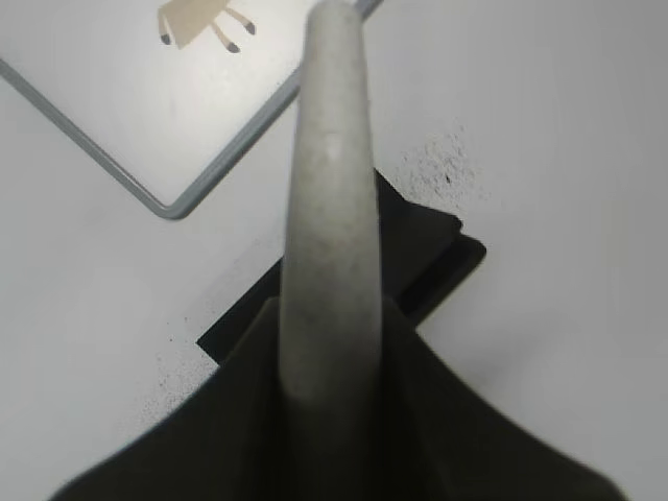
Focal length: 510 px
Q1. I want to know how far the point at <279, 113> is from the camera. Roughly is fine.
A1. About 12 inches from the camera.

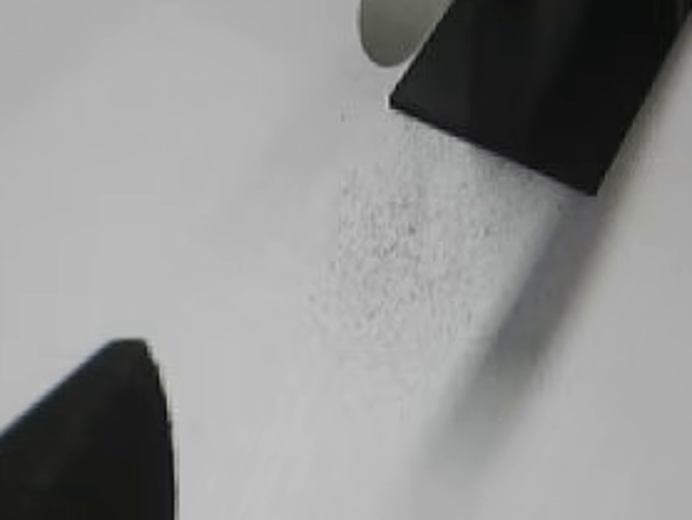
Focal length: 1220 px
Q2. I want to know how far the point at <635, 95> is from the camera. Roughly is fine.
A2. About 16 inches from the camera.

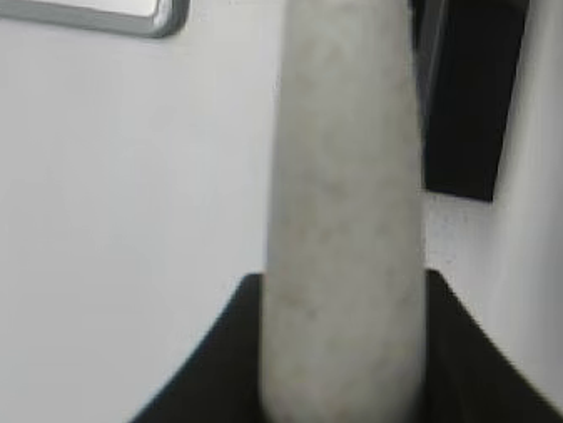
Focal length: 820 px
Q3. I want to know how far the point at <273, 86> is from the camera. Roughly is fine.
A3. About 13 inches from the camera.

